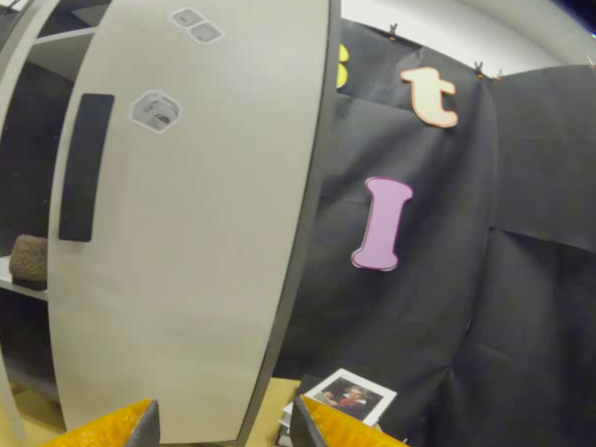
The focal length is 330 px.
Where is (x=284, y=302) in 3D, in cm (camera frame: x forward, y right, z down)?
(30.1, -1.2, 8.6)

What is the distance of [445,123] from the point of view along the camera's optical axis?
0.982 metres

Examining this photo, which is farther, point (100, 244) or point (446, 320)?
point (446, 320)

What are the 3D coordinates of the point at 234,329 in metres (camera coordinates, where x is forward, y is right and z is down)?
(0.291, -0.060, 0.117)

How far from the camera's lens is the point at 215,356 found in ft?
0.947

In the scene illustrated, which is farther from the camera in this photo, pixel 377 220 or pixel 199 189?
pixel 377 220

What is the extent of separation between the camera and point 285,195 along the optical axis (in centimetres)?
29.1

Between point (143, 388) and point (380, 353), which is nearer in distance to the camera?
point (143, 388)

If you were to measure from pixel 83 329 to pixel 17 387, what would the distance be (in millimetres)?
480

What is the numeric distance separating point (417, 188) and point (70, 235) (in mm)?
985

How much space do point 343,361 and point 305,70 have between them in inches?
42.08

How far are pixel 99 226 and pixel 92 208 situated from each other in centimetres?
1.9

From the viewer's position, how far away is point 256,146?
11.02 inches

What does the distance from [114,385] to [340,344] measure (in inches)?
35.83

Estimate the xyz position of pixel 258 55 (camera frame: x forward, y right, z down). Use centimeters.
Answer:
(27.4, -2.6, -19.1)

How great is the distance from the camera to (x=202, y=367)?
0.286 m

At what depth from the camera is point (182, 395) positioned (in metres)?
0.282

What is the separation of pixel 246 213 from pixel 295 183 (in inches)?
2.16

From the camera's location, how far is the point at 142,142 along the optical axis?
0.809 ft

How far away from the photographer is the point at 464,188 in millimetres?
998

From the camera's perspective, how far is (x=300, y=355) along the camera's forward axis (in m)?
1.036
